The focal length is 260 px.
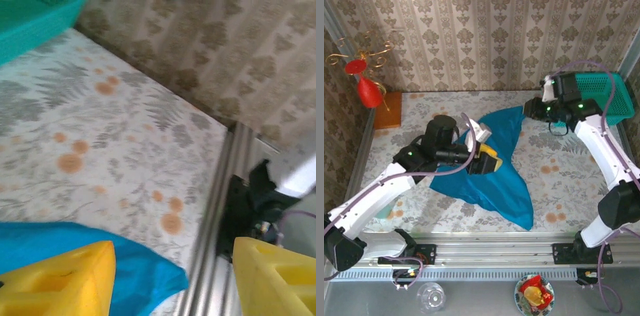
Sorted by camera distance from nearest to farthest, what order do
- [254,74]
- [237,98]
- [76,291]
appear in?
[76,291]
[254,74]
[237,98]

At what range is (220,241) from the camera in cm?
46.3

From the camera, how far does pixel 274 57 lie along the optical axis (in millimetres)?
579

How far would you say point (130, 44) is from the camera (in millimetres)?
689

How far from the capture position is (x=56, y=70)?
54.8 cm

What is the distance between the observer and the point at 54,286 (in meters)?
0.075

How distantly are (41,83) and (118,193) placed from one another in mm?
273

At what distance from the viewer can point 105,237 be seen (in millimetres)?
372

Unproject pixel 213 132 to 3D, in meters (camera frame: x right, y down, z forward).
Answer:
(0.142, -0.065, 0.650)

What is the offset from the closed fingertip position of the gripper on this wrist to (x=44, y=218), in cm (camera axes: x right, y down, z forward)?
(-16.8, 5.2, 27.7)

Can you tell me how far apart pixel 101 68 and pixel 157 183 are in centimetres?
31.7

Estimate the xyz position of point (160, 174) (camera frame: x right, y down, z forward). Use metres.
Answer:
(0.005, 0.031, 0.503)

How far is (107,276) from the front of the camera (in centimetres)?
8.6

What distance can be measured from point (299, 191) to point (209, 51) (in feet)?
1.335

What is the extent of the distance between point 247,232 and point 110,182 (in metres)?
0.271

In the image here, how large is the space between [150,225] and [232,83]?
433 mm

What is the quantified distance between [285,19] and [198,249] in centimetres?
50.0

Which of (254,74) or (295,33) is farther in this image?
(254,74)

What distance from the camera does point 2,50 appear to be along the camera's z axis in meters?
0.448

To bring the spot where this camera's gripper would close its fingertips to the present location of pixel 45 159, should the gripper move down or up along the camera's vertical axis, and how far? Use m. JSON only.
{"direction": "up", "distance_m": 0.032}

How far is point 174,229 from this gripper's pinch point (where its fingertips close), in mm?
364

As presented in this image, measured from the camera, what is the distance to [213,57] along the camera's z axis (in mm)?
632

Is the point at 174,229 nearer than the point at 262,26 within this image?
Yes

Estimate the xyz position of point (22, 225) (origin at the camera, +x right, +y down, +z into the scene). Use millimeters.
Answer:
(-172, 85, 330)

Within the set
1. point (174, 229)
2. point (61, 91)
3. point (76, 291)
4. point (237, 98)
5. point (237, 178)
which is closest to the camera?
point (76, 291)

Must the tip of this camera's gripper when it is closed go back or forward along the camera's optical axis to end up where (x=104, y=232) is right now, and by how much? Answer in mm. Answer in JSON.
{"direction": "forward", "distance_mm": 283}

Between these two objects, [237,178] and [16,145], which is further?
[237,178]
